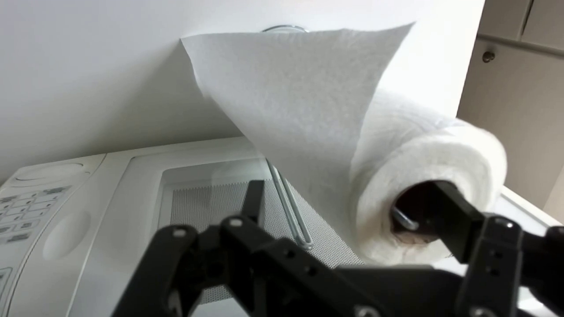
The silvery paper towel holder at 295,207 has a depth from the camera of 11.5 inches.
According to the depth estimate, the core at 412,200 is 6.3 inches from the camera.
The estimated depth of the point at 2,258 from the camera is 9.2 inches.
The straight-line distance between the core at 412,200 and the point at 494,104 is 33.3 inches.
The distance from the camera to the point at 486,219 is 4.8 inches.
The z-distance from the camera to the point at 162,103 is 15.4 inches.
